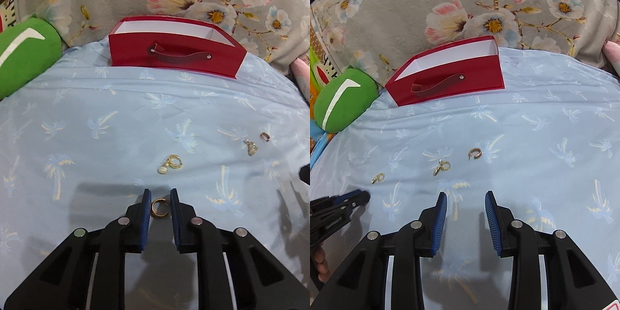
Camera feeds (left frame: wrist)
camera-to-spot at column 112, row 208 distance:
120 mm
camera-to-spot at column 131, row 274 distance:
88 mm
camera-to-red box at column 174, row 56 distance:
244 mm
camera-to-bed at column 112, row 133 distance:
170 mm
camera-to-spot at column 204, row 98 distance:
226 mm
